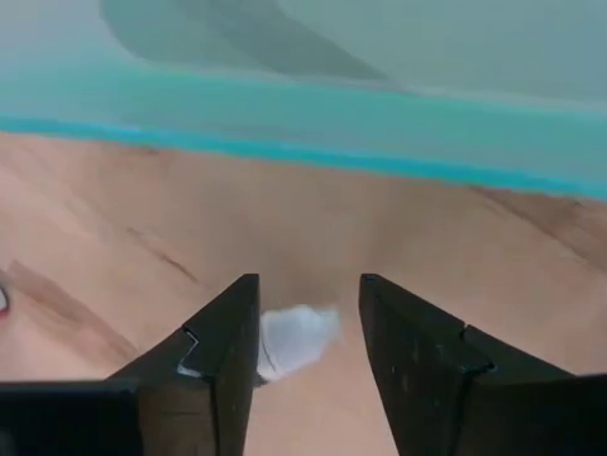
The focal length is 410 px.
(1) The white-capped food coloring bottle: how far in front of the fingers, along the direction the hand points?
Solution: Around 6 millimetres to go.
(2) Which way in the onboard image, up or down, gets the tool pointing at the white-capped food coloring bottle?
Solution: Down, in the camera frame.
